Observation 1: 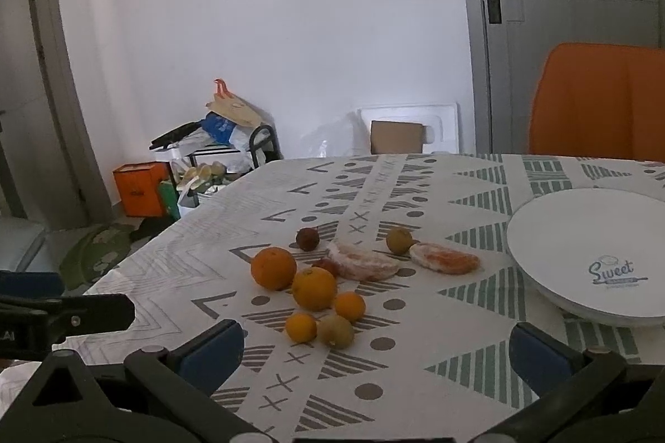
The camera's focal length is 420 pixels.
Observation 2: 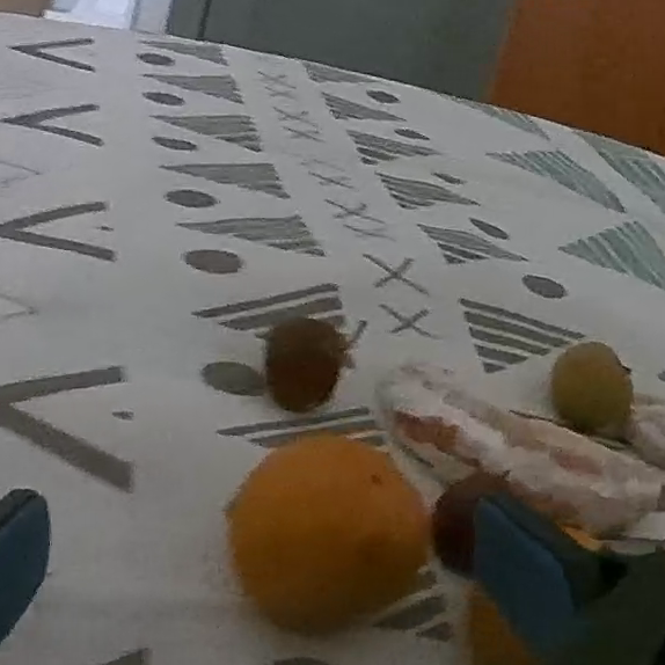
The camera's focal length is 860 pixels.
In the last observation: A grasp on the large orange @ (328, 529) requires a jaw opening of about 4.2cm.
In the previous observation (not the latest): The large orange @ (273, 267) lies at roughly 36.7cm from the camera.
